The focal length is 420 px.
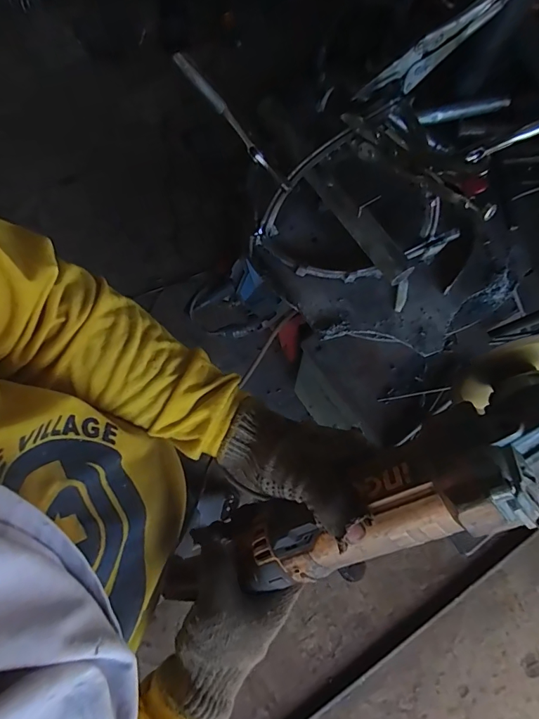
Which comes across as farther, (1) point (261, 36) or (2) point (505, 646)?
(1) point (261, 36)

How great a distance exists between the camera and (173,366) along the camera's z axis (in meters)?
0.32

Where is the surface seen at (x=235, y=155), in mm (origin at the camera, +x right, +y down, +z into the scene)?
(-125, -751, 1579)

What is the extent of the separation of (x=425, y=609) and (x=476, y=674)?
0.23 m

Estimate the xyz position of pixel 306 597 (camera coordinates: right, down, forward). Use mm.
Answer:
(104, 682, 1195)

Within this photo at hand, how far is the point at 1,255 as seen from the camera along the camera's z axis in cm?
24.0

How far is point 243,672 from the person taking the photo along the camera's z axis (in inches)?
12.29

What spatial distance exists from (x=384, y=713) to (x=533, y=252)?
122.7 cm

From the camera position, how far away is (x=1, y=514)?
0.566 feet

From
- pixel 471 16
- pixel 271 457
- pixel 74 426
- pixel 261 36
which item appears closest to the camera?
pixel 74 426

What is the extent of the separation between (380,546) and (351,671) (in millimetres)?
1121

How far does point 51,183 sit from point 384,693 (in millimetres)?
1971

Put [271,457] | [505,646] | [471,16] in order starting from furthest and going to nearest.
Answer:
[505,646], [471,16], [271,457]

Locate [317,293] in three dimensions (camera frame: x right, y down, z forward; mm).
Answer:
(59, -81, 523)

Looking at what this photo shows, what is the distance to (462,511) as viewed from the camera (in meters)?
0.24

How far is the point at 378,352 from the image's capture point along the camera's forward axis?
2.726ft

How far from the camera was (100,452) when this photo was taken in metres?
0.28

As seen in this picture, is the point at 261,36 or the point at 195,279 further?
the point at 261,36

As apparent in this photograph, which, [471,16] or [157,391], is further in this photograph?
[471,16]

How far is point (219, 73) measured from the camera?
162.8cm

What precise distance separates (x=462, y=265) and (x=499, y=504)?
37.0cm

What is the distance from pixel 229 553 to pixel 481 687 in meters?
1.30

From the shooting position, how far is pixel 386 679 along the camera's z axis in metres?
1.13
